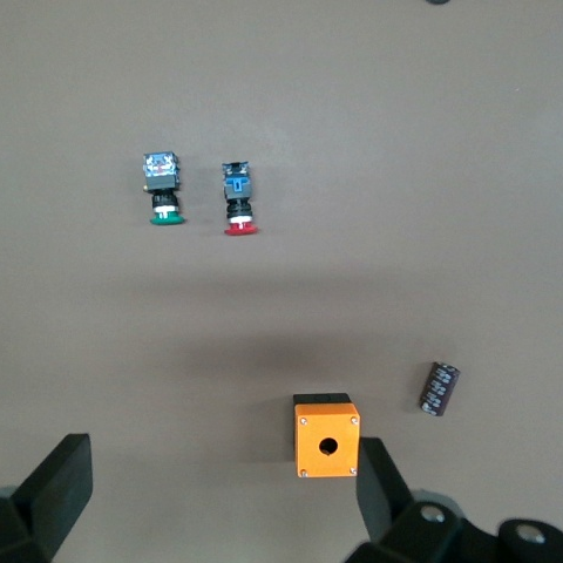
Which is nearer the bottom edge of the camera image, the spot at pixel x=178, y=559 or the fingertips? The spot at pixel x=178, y=559 is closer to the bottom edge than the fingertips.
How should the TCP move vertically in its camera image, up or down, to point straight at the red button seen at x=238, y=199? It has to go up to point at the red button seen at x=238, y=199.
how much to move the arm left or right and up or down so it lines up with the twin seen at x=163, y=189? Correction is 3.7 in to the left and 4.9 in up.
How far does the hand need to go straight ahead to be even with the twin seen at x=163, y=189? About 14.5 in, forward only.
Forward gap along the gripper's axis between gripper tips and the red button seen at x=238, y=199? Approximately 14.4 in.
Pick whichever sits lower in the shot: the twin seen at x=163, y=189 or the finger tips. The finger tips are lower in the shot.
